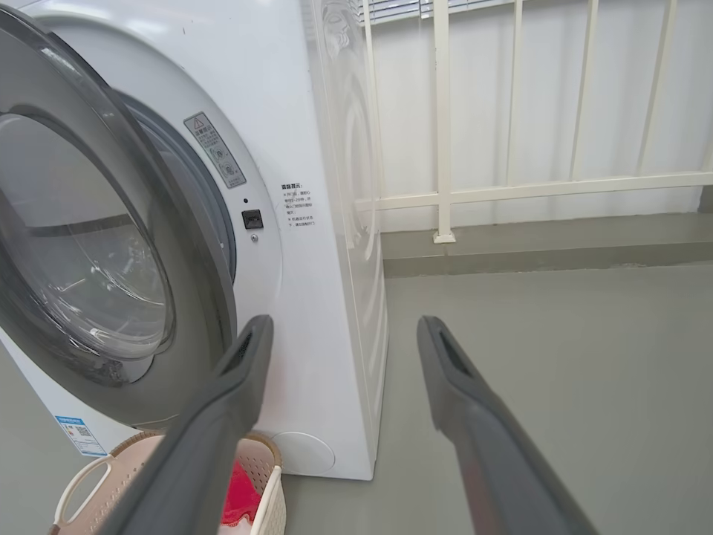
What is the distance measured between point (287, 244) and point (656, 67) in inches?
52.09

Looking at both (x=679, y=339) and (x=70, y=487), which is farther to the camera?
(x=679, y=339)

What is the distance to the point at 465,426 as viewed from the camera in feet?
0.24

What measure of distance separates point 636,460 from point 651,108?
3.505 feet

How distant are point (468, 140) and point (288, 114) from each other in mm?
1052

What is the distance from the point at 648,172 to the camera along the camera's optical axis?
124.6 cm

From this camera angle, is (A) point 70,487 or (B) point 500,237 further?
(B) point 500,237

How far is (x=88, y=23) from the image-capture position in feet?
1.15

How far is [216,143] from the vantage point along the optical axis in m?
0.39

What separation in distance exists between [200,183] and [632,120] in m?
1.34

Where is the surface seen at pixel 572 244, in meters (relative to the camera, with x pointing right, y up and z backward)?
(0.687, 0.070, -1.202)

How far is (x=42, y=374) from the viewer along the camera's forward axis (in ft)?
1.89

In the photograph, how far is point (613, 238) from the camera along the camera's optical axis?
1.20 meters

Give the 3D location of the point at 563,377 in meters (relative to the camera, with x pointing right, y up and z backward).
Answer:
(0.439, -0.235, -0.776)

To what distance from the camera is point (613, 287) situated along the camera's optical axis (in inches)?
42.70

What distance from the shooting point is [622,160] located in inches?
48.61

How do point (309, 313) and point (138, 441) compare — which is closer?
point (309, 313)

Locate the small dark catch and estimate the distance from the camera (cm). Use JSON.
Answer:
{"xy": [252, 218], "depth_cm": 42.3}
